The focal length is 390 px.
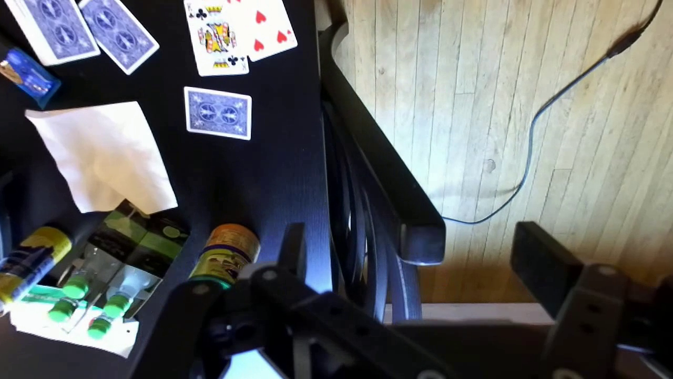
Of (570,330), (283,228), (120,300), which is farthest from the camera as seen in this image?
(283,228)

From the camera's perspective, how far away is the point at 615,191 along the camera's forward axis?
1438 mm

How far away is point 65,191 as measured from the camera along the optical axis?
0.604 meters

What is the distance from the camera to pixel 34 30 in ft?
1.543

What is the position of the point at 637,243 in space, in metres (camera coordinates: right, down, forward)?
(1.207, 0.207, 1.564)

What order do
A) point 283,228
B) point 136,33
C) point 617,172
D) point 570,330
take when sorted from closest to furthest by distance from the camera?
1. point 570,330
2. point 136,33
3. point 283,228
4. point 617,172

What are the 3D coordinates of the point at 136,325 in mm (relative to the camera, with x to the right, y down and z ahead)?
(-397, 260, 756)

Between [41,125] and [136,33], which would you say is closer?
[136,33]

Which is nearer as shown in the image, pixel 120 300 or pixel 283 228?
pixel 120 300

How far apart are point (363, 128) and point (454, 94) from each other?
98.4cm

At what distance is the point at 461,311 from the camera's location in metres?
1.743

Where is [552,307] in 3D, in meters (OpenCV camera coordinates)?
(0.073, 0.039, 0.132)

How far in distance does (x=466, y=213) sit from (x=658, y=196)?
2.300ft

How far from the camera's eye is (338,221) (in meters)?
0.668

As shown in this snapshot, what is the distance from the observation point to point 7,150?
0.566 meters

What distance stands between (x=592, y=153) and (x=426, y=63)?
693 mm

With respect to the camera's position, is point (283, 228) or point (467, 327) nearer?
point (467, 327)

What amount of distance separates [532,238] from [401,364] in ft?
0.311

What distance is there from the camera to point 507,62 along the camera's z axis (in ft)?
3.945

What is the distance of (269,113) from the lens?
521mm

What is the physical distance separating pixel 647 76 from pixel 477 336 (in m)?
1.506

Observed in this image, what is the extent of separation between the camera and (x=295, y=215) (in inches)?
24.05

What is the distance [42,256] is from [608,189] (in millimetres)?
1683
